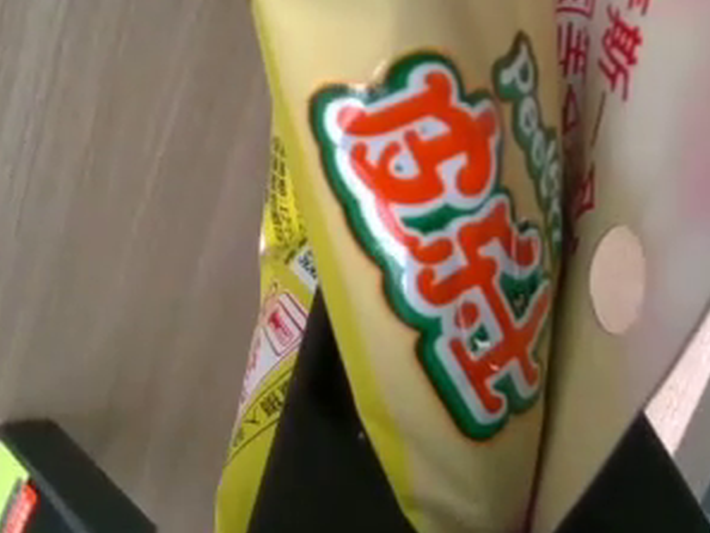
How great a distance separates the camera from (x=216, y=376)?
1.575ft

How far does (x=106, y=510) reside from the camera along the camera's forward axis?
0.373 metres

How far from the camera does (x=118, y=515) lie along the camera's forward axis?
1.223 feet

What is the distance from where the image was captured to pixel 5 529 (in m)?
0.385

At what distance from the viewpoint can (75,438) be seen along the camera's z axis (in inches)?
16.81

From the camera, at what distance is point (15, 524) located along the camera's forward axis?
38.1 cm

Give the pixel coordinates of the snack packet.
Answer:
[476,156]

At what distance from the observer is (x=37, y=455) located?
38.8 centimetres

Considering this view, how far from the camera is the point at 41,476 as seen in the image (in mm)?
377
